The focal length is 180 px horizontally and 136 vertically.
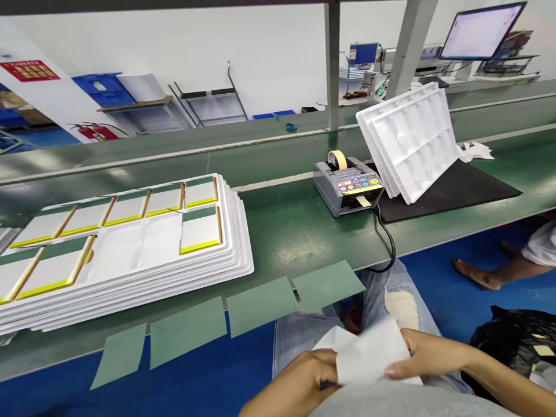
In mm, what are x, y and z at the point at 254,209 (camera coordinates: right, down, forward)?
(-62, 4, 551)

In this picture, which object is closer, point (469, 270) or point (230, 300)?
point (230, 300)

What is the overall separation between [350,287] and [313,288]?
7.2 cm

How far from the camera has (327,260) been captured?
38.3 centimetres

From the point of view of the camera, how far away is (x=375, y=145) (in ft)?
1.215

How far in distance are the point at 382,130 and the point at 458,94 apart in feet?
7.003

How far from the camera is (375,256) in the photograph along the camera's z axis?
0.365 m

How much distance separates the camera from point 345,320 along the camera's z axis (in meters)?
0.544

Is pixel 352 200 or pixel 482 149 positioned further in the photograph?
pixel 482 149

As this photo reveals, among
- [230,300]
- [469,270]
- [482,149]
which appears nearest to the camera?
[230,300]

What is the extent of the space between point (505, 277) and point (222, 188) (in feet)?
4.981

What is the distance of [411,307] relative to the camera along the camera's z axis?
0.375 metres

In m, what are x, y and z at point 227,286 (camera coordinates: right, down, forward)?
(-0.099, 0.212, 0.404)

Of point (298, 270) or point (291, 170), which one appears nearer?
point (298, 270)

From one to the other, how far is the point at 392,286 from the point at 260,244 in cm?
36.9

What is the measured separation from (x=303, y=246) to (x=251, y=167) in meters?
0.493

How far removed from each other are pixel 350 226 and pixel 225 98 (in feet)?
11.432

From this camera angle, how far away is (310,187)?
585 millimetres

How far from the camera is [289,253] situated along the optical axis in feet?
1.372

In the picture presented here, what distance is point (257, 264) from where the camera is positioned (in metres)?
0.423

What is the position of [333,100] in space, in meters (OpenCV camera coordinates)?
(0.252, -0.655, 0.786)

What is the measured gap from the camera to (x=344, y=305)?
56.5 centimetres

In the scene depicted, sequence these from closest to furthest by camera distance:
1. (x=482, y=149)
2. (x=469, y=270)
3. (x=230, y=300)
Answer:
1. (x=230, y=300)
2. (x=482, y=149)
3. (x=469, y=270)
